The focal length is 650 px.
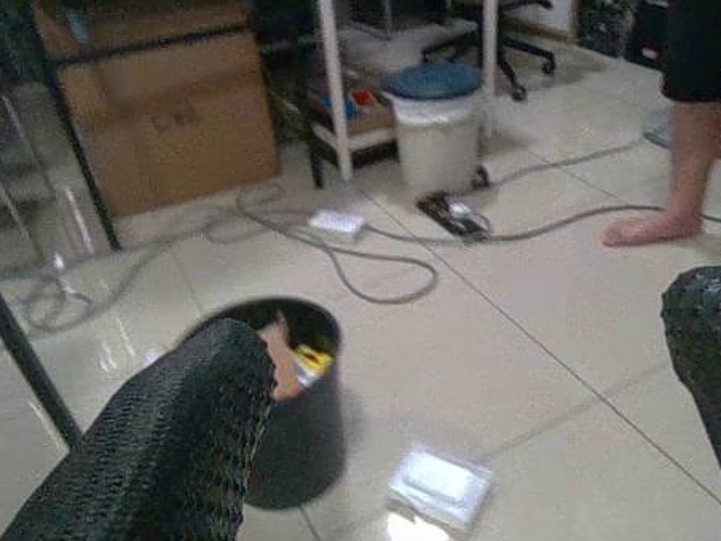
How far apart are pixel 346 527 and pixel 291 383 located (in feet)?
0.894

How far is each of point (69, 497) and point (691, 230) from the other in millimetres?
1672

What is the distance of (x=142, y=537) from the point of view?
0.062 meters

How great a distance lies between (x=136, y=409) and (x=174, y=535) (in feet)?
0.047

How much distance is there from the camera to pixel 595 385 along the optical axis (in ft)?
3.874

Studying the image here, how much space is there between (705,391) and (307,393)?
2.792ft

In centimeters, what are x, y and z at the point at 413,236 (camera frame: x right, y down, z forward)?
(13.9, -8.4, 165.8)

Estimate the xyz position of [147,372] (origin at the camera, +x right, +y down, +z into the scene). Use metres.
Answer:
(-0.026, 0.013, 0.084)

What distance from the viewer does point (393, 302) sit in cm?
145.6

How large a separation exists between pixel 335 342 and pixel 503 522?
383 millimetres

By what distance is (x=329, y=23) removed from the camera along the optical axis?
1715mm

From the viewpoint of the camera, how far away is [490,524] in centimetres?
98.2

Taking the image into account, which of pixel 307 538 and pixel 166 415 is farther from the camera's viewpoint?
pixel 307 538

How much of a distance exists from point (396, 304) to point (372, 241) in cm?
26.1

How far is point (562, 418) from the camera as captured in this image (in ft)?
3.702

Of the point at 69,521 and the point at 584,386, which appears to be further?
the point at 584,386

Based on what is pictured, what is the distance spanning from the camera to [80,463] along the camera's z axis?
0.067 m

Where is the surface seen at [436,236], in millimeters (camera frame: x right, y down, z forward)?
(195, -84, 1648)

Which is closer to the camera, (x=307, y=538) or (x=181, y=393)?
(x=181, y=393)

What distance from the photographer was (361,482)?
3.541ft

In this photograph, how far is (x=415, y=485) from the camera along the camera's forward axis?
1.028m
